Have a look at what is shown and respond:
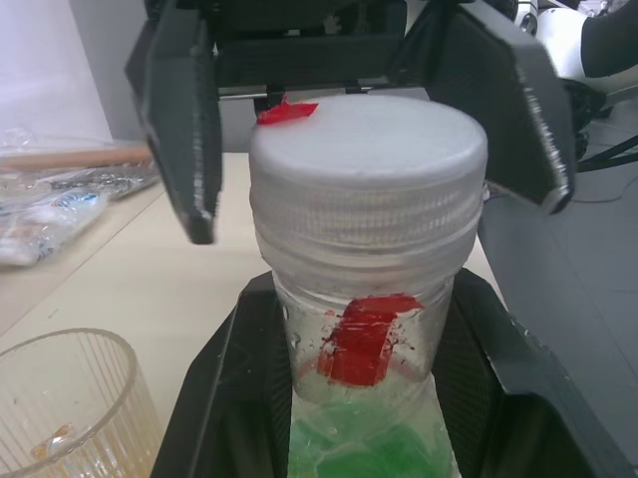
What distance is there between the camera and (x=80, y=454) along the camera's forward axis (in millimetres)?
122

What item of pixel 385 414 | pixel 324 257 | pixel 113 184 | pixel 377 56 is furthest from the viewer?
pixel 113 184

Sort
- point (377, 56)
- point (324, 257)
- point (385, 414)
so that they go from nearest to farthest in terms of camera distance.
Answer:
1. point (324, 257)
2. point (385, 414)
3. point (377, 56)

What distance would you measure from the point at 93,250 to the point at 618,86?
1.520 ft

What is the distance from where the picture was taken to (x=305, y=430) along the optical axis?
7.9cm

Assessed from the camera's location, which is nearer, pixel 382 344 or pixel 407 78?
pixel 382 344

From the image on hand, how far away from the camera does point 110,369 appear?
0.169 metres

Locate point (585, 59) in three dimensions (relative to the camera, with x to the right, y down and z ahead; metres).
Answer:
(0.167, -0.113, 0.241)

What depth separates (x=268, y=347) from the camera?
0.062 m

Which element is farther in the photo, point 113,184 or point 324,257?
point 113,184

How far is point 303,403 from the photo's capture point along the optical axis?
0.076 metres

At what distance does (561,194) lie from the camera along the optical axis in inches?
2.41

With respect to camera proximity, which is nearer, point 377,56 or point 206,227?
point 206,227

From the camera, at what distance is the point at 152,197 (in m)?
0.499

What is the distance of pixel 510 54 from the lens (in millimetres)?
72

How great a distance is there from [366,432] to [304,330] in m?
0.029

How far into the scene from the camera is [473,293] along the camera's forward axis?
6.9cm

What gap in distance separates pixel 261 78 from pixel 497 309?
3.44 inches

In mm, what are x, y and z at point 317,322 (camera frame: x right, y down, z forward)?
(0, 13, 62)

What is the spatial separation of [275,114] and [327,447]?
0.213ft

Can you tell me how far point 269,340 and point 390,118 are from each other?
41 millimetres

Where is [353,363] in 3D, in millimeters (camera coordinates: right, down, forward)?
(6, 20, 64)

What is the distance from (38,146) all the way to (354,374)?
2.235 ft
